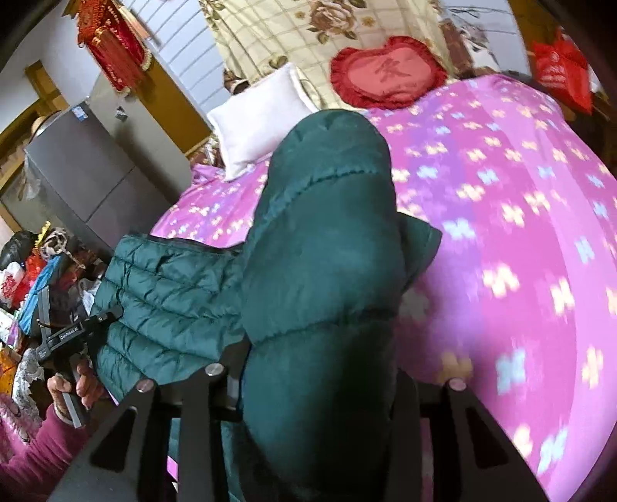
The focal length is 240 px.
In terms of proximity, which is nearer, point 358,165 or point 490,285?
point 358,165

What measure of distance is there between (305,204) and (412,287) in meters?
0.205

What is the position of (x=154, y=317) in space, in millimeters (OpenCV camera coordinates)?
(-171, 64, 238)

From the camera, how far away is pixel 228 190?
2.386 feet

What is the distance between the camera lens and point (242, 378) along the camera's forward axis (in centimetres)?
7.4

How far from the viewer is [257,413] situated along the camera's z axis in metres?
0.060

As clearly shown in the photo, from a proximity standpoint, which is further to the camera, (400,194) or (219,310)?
(400,194)

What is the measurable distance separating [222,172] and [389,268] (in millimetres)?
1001

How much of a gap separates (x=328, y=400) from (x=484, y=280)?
0.787 feet

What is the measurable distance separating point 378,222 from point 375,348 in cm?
3.9

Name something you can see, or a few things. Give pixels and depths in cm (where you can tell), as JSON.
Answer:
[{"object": "jacket", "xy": [328, 216], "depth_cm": 7.5}, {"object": "white pillow", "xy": [258, 120], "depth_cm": 70.7}, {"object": "red heart-shaped cushion", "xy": [386, 73], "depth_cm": 59.9}, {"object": "grey fridge", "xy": [81, 174]}]

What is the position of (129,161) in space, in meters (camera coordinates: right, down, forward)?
(-1.102, -0.671, 1.148)

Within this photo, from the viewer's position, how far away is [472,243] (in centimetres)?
22.6

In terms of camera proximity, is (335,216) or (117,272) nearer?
(335,216)

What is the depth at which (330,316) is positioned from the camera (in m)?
0.064

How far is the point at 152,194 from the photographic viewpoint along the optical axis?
1.323 m

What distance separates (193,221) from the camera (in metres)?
0.715

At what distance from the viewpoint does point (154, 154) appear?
4.715 feet
